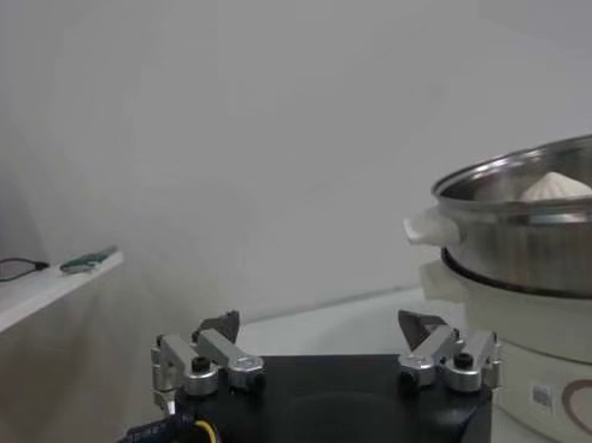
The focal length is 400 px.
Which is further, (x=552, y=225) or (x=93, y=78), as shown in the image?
(x=93, y=78)

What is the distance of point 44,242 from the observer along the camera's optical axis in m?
0.779

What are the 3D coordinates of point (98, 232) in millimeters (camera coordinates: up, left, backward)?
(-22, 383, -766)

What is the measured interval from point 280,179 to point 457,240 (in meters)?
0.408

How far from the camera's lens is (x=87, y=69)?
2.298 feet

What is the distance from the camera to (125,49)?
0.688 m

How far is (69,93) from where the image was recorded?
28.06 inches

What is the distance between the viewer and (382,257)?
72.9 centimetres

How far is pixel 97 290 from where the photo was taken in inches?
31.21

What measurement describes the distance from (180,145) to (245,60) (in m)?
0.186

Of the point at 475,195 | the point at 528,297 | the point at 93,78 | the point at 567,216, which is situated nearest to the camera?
the point at 567,216

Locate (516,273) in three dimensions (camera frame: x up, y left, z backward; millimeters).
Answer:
(-41, -173, -309)

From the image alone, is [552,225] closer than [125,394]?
Yes

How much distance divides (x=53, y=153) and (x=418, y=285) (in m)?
0.723

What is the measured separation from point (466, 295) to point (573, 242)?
111 mm

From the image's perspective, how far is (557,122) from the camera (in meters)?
0.648

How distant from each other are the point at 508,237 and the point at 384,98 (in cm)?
42.3

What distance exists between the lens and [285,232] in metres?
0.737

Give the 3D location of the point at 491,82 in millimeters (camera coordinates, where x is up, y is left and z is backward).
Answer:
(225, -317, -645)

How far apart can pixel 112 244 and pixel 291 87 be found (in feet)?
1.479

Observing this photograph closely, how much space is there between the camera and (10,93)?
28.40 inches

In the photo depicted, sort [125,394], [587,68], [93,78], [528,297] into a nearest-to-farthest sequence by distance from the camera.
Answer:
[528,297] → [587,68] → [93,78] → [125,394]

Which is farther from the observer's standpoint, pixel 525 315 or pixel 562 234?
pixel 525 315
